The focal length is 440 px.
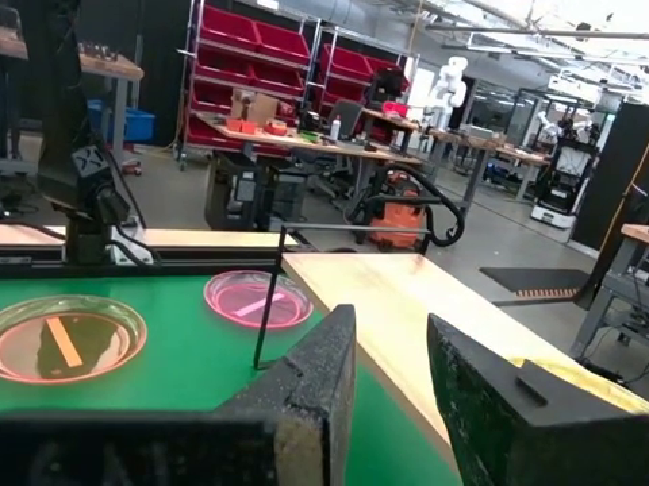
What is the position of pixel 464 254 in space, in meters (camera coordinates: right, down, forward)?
(1.212, 0.099, 3.723)

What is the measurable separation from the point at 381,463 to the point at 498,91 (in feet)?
18.615

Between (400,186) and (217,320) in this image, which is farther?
(400,186)

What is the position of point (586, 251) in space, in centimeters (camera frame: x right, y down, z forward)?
(267.8, 8.9, 433.1)

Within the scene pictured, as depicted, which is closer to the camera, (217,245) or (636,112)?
(217,245)

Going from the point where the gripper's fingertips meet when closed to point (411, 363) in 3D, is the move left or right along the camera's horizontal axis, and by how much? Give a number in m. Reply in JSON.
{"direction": "right", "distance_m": 0.047}

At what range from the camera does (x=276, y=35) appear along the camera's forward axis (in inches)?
163.67

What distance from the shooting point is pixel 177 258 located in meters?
0.691

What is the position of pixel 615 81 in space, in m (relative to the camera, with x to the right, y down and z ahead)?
(3.284, -1.821, 4.746)

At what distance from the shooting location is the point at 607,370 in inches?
92.14

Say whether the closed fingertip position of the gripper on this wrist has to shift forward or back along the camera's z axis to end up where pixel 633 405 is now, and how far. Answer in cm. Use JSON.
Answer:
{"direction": "forward", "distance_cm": 17.8}

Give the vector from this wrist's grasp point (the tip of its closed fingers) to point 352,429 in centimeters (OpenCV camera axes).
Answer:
(1.4, 17.2, 33.5)

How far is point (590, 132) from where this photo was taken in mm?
4817

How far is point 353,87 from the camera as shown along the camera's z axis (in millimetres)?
4700

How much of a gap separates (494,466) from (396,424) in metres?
0.434

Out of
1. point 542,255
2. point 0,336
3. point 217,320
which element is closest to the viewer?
point 0,336

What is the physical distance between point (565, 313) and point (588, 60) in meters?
3.416

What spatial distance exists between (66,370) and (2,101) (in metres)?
2.470

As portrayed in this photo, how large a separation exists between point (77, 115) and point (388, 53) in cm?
495.3

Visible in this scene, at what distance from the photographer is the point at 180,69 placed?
4.002 meters

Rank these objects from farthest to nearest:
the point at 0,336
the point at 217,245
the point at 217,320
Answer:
the point at 217,245
the point at 217,320
the point at 0,336

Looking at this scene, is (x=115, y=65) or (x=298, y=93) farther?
(x=298, y=93)

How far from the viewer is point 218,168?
3.020 meters

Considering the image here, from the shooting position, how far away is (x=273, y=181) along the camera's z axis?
2.995 metres

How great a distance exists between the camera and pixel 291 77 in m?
4.341

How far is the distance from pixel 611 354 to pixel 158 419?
10.163 ft

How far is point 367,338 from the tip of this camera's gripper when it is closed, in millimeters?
228
